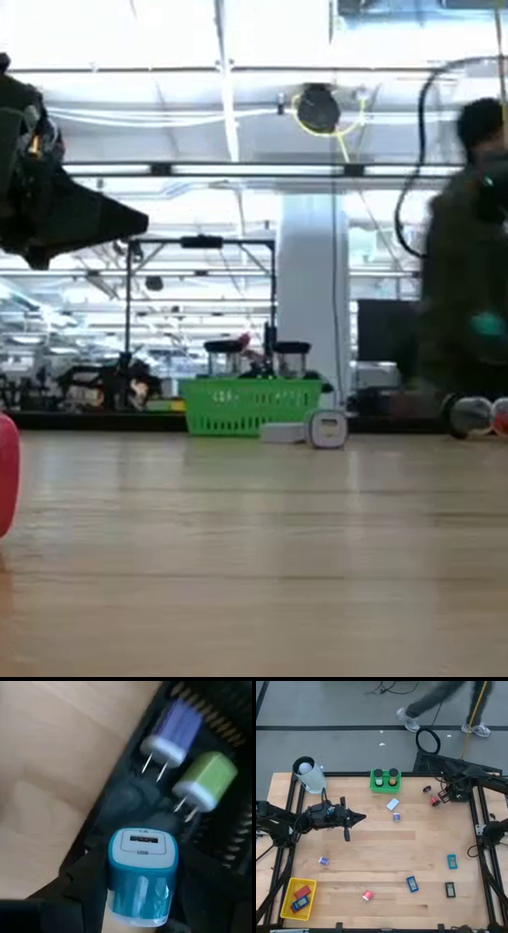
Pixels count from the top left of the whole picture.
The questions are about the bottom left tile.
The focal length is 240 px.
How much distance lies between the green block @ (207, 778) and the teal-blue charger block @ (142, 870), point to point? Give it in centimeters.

About 11.8 centimeters.

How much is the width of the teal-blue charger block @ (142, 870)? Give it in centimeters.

About 2.5 centimeters.

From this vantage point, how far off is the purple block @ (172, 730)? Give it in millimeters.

About 159 millimeters.

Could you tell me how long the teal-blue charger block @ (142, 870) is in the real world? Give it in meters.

About 0.039 meters.

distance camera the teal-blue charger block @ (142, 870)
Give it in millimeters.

About 83 millimeters.

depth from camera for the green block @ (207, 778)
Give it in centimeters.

About 17.5 centimeters.

